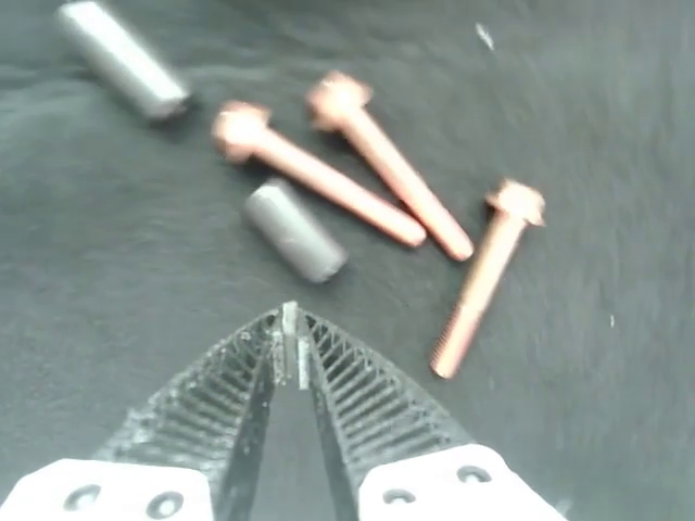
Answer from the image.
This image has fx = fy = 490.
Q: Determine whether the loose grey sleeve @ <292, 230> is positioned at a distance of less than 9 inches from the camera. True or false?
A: True
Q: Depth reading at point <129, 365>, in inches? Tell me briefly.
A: It's roughly 6.8 inches from the lens.
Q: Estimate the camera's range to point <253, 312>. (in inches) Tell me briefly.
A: 6.8 inches from the camera.
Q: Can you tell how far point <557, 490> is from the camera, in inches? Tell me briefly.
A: 7.9 inches.
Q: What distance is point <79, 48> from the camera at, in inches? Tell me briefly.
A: Estimated at 5.8 inches.
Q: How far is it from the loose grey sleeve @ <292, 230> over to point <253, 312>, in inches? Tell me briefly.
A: About 1.4 inches apart.
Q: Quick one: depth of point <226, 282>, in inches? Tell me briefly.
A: Roughly 6.7 inches.
